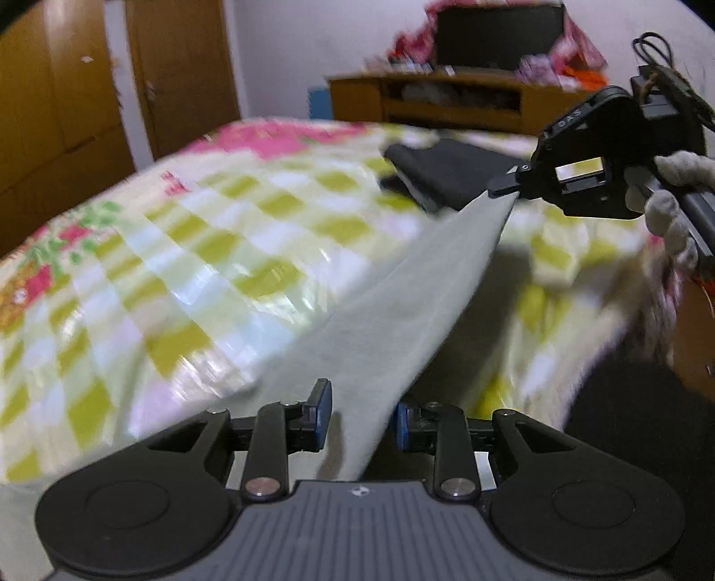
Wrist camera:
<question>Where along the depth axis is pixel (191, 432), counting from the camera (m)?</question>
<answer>~0.079 m.</answer>
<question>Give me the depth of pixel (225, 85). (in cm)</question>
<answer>~237.0 cm.</answer>
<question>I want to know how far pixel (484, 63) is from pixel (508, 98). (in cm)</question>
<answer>~40.8 cm.</answer>
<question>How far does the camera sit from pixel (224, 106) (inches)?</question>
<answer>~96.7 in.</answer>
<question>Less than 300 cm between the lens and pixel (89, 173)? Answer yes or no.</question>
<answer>Yes.</answer>
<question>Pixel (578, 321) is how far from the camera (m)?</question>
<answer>~0.231 m.</answer>
